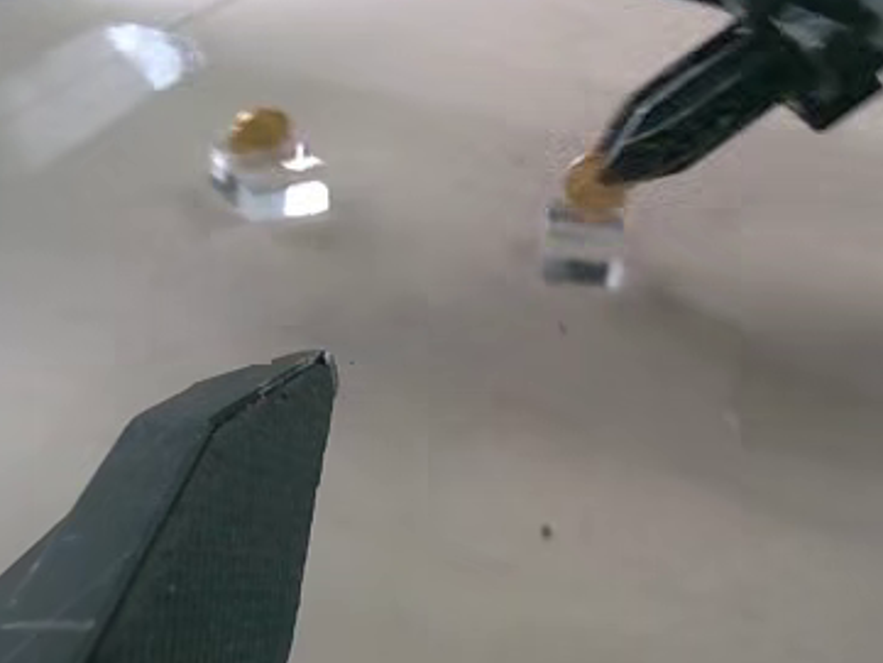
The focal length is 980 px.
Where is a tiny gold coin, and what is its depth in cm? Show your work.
Location: (593, 196)
Endpoints: (573, 167), (613, 213)
Size in the image = √((613 - 573)² + (213 - 167)²) = 61 px
True size ≈ 2.2 cm
Depth = focal length × true size / size in the image = 980 × 2.2 / 61 = 35.3 cm
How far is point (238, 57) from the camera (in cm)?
45.2
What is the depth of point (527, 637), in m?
0.216
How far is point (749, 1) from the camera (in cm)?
30.0
